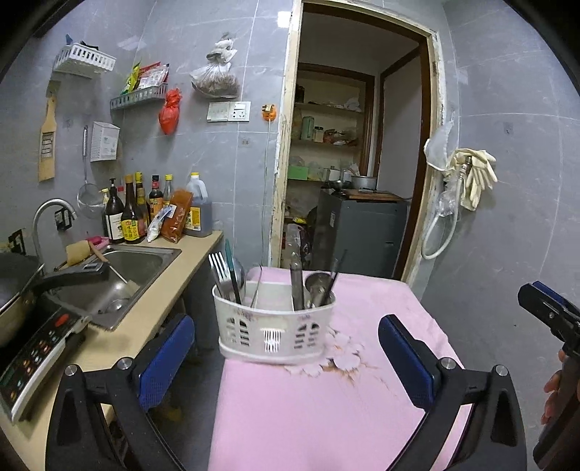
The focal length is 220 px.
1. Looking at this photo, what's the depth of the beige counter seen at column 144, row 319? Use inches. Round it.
15 inches
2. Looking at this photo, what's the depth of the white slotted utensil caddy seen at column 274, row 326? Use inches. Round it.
12 inches
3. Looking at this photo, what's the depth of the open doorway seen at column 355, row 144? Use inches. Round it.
77 inches
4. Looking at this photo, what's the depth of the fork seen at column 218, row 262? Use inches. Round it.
13 inches
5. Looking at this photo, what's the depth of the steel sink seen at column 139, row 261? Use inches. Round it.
26 inches
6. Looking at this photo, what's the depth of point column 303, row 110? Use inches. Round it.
73 inches
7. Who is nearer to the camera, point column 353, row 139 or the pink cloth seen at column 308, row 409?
the pink cloth seen at column 308, row 409
